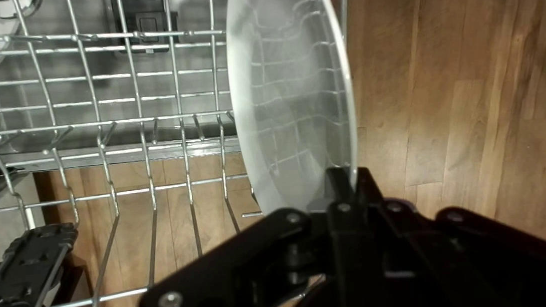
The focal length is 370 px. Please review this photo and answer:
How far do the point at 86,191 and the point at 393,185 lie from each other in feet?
3.012

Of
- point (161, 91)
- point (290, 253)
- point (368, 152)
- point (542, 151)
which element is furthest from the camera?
point (542, 151)

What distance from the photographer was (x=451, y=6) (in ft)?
3.477

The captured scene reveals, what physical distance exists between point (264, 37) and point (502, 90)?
3.984ft

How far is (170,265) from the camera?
1.088 m

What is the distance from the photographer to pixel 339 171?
16.1cm

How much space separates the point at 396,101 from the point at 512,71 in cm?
42.2

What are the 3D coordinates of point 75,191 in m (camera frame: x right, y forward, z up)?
(-0.523, 0.990, -0.100)

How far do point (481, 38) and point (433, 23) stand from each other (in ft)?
0.601

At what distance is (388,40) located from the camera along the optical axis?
1.045 m

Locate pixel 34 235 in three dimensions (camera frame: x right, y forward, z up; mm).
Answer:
(-247, 388, -85)

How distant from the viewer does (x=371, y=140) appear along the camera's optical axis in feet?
3.705

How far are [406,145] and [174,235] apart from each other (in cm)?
76.5

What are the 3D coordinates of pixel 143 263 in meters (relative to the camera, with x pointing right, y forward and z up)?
(-0.376, 1.074, -0.319)

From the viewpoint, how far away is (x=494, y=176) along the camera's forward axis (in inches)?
50.51

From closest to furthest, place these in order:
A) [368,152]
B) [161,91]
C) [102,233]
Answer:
1. [161,91]
2. [102,233]
3. [368,152]

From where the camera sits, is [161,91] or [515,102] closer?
[161,91]

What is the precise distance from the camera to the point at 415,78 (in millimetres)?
1101

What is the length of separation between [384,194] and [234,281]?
3.846 feet

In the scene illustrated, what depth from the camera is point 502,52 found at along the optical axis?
3.756 feet

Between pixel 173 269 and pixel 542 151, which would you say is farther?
pixel 542 151

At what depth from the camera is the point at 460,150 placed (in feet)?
3.993

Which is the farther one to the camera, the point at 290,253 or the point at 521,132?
the point at 521,132
